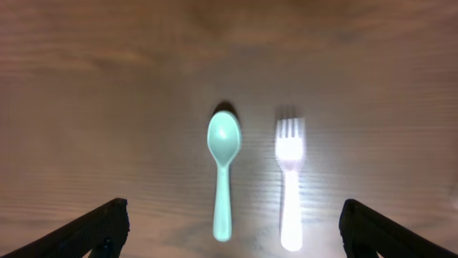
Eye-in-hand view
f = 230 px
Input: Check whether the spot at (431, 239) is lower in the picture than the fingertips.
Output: yes
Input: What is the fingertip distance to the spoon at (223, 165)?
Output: 0.140 metres
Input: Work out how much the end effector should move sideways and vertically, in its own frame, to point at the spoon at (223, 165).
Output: left by 0.007 metres, down by 0.064 metres
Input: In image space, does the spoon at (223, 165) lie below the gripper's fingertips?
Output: no
